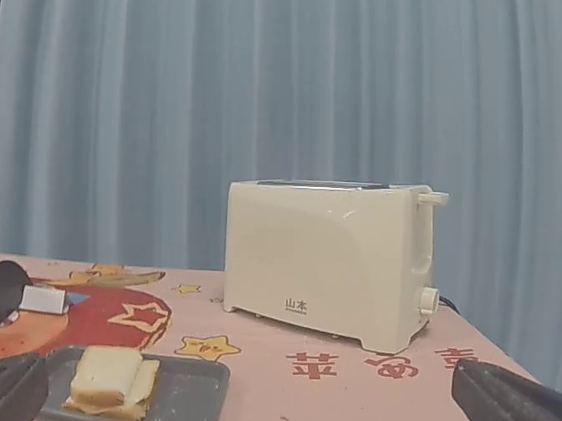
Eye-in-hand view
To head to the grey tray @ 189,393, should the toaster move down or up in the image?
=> down
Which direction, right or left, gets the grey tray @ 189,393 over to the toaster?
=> right
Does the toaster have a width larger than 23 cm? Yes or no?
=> no
